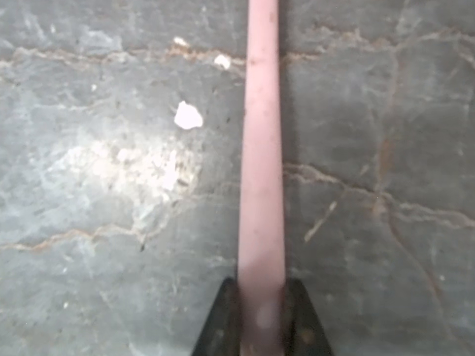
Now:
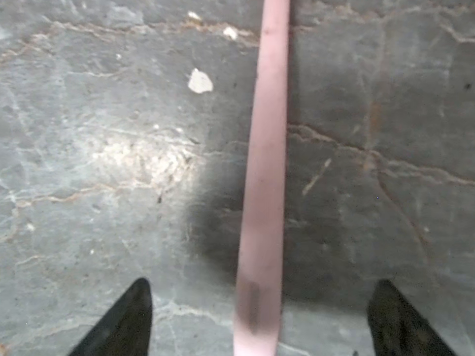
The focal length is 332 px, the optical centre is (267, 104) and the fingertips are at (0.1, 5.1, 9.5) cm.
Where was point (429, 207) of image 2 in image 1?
[445, 253]
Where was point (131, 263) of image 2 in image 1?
[111, 317]
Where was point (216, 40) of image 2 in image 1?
[206, 70]
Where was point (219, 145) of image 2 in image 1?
[210, 187]
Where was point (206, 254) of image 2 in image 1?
[196, 306]
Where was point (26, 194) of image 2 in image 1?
out of view
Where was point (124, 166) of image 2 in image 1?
[102, 210]
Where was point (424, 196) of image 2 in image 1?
[439, 242]
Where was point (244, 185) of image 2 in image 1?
[238, 233]
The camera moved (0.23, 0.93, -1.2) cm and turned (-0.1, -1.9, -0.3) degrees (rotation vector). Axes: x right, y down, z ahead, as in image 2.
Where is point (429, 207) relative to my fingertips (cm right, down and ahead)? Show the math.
In image 1: (445, 253)
Lens distortion: small
Without the rotation = (445, 253) rotated by (0.1, 1.9, 0.3) degrees = (458, 256)
Shift in y = 256 - 207 = 49 px
Pixels from centre = 256 - 104 = 152 px
Depth = (focal length * move down - pixels from centre * move ahead) / shift = (332 * 0.93 - 152 * (-1.2)) / 49 = (308.76 - (-182.4)) / 49 = 491.16 / 49 = 10.0 cm
Right of the camera ~ 4.9 cm
Down from the camera ~ 2.9 cm
Offset = (right, down, depth) - fingertips = (4.9, 2.9, 10.0) - (0.1, 5.1, 9.5) = (4.8, -2.2, 0.5) cm
Between the fingers? maybe
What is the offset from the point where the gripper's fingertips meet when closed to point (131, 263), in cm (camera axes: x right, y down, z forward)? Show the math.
In image 1: (111, 317)
Lens distortion: small
Without the rotation = (111, 317) rotated by (0.1, 1.9, 0.3) degrees = (123, 312)
Shift in y = 312 - 263 = 49 px
Pixels from centre = 312 - 104 = 208 px
Depth = (focal length * move down - pixels from centre * move ahead) / shift = (332 * 0.93 - 208 * (-1.2)) / 49 = (308.76 - (-249.6)) / 49 = 558.36 / 49 = 11.4 cm
Right of the camera ~ -4.7 cm
Down from the camera ~ 5.1 cm
Offset = (right, down, depth) - fingertips = (-4.7, 5.1, 11.4) - (0.1, 5.1, 9.5) = (-4.8, 0.0, 1.9) cm
Between the fingers? no
